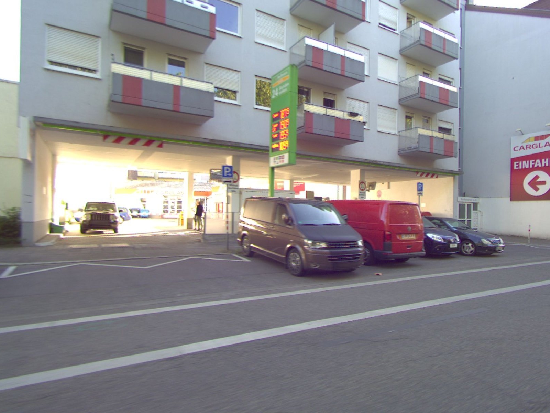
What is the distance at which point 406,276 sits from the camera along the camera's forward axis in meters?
8.04

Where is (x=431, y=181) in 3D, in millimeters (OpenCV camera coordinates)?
(10933, -1679, 23332)

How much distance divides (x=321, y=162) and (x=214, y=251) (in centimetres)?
920

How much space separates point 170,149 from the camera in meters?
15.1

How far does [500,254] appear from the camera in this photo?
12.1 meters

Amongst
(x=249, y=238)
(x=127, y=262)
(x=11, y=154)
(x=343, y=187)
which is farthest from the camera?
(x=343, y=187)

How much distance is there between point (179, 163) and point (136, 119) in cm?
699

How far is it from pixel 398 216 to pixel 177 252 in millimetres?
6905

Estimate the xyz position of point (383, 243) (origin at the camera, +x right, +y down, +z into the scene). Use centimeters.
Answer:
(313, 101, 964)

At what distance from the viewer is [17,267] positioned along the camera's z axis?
802cm

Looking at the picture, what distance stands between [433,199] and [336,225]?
17456 millimetres

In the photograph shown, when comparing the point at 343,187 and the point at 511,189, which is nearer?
the point at 511,189

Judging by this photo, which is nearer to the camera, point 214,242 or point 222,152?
point 214,242

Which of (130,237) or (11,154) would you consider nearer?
(130,237)

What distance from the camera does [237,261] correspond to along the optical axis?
9579mm

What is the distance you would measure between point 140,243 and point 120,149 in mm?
5318

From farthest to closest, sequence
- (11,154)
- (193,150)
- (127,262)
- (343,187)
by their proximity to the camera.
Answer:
1. (343,187)
2. (11,154)
3. (193,150)
4. (127,262)

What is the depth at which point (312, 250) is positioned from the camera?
790 centimetres

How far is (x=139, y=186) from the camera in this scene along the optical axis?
51.3 metres

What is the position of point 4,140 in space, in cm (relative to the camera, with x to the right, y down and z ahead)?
(-1424, -332, 1827)

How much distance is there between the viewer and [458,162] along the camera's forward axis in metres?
24.5

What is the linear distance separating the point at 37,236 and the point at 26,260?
3810 millimetres

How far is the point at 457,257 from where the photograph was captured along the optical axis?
11289 millimetres
